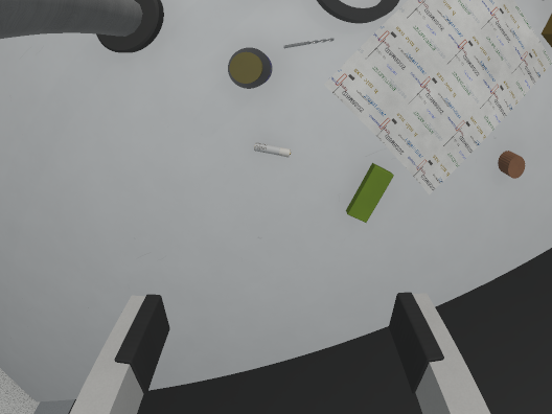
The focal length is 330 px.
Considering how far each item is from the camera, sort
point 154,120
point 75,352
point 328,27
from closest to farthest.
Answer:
point 328,27 < point 154,120 < point 75,352

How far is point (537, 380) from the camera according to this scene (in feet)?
1.256

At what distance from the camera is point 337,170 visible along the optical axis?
0.413m

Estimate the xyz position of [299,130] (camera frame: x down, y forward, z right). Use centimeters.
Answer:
(-9.5, 39.3, 2.9)

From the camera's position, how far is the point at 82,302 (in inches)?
20.59

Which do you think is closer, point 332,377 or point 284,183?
point 284,183

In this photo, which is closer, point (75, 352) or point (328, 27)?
point (328, 27)

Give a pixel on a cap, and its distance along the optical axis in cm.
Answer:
(511, 164), 37.0 cm

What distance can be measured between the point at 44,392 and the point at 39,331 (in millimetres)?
340

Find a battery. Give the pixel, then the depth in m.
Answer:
[272,150], 0.394 m

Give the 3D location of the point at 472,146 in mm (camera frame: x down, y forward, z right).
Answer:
(-86, 391, 272)

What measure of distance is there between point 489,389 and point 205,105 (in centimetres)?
65.0

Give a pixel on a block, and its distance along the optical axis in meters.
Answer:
(369, 192), 0.408 meters

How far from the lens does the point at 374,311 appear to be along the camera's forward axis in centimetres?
50.7

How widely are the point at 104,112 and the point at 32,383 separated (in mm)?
875

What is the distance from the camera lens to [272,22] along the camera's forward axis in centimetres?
34.1

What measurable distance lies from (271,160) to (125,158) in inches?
7.84

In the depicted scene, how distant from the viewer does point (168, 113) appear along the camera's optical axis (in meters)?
0.386

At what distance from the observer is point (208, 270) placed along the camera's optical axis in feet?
1.575

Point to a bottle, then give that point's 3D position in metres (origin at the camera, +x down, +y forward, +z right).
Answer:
(249, 68), at (-0.127, 0.280, -0.024)

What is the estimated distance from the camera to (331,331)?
528mm
